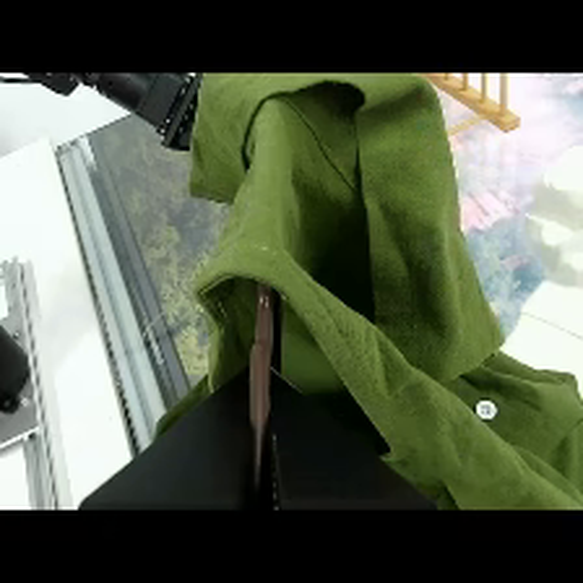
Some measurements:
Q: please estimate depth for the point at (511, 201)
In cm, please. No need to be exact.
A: 65
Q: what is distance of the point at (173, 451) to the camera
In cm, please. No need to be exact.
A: 11
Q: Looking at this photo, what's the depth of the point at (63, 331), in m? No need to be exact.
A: 0.72
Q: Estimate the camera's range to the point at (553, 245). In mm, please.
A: 569
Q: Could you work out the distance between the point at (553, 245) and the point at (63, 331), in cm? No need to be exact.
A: 54
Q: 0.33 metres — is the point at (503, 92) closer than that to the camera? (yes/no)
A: no
